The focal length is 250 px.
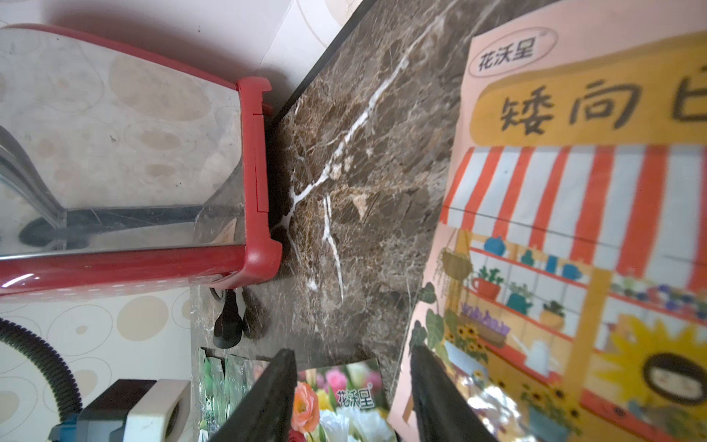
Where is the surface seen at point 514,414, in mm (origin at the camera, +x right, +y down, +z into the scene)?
(57, 63, 86)

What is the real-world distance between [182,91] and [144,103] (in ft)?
0.094

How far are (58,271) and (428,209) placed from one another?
0.207 metres

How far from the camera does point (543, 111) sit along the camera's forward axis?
3.29 inches

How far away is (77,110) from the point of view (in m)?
0.155

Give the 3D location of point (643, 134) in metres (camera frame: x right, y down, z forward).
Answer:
(0.076, -0.021, 0.064)

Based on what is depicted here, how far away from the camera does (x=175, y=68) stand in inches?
7.63

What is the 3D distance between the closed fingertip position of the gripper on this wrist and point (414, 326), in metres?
0.039

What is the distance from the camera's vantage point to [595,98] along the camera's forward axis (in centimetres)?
7.3

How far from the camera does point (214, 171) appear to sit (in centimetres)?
19.6

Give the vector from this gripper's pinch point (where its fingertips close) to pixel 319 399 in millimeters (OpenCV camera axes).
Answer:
(-23, 67, 78)

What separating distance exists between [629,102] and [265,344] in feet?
1.004

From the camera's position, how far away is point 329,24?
206mm

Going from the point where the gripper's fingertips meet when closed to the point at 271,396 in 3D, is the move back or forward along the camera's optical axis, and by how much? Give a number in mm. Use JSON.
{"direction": "back", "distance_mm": 25}

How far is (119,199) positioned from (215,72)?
155mm

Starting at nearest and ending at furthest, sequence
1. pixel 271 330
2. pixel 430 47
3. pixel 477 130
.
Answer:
1. pixel 477 130
2. pixel 430 47
3. pixel 271 330

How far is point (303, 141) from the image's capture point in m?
0.211

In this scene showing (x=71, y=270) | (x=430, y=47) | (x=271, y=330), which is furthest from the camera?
(x=271, y=330)

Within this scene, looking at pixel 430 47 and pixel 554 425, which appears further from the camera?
pixel 430 47

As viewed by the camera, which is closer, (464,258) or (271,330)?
(464,258)

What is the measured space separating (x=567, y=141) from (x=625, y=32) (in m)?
0.030

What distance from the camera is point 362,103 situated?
0.155 metres

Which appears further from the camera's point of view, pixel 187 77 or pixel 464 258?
pixel 187 77

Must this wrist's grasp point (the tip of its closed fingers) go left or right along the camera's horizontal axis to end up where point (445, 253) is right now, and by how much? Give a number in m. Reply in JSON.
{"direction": "right", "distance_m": 0.040}

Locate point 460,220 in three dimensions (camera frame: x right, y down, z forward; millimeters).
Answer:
(45, 1, 102)

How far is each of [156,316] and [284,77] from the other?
731 millimetres

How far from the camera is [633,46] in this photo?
0.069 m
